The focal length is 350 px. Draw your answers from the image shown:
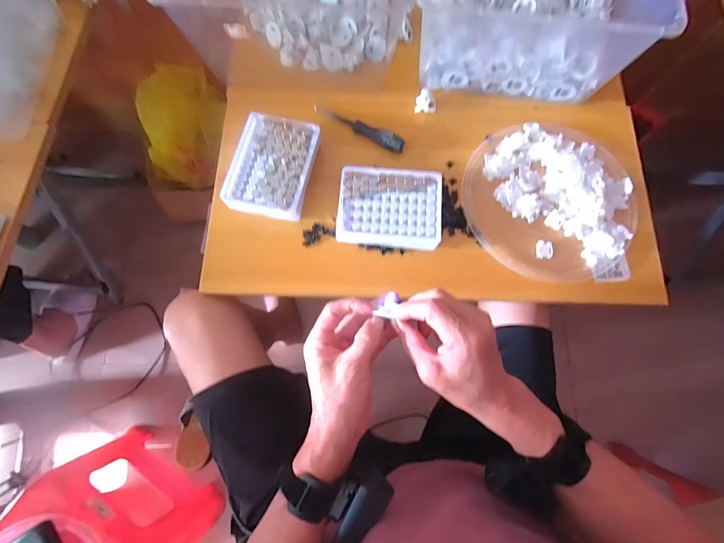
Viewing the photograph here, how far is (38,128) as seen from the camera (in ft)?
1.589

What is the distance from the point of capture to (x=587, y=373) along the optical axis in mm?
1822

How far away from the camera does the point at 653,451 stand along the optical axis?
5.524 feet

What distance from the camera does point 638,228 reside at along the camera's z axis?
1.514ft

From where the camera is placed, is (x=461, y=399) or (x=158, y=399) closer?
(x=461, y=399)

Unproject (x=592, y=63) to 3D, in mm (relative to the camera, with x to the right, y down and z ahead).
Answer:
(287, -260, 442)

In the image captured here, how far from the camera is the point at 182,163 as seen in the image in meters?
0.819

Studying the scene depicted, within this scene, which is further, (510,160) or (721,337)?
(721,337)

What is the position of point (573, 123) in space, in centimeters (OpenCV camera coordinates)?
(31.7, -22.2, 52.9)

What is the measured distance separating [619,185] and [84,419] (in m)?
1.134

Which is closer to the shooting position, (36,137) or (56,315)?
(36,137)

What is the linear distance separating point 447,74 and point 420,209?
0.202 m

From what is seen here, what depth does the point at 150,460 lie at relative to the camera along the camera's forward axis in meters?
0.755

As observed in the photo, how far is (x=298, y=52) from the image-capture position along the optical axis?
20.13 inches

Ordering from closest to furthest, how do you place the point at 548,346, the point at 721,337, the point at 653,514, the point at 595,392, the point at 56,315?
the point at 653,514, the point at 548,346, the point at 56,315, the point at 721,337, the point at 595,392

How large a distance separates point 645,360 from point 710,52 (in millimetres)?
1434

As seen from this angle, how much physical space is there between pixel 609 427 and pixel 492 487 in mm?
1976

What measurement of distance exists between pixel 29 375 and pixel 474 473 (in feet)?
3.683

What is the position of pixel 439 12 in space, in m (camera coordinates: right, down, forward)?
(0.100, -0.332, 0.453)

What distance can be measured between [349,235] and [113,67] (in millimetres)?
719

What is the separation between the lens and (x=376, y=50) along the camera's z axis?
0.509 m

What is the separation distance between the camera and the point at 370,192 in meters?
0.452

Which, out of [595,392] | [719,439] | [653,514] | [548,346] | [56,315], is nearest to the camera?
[653,514]
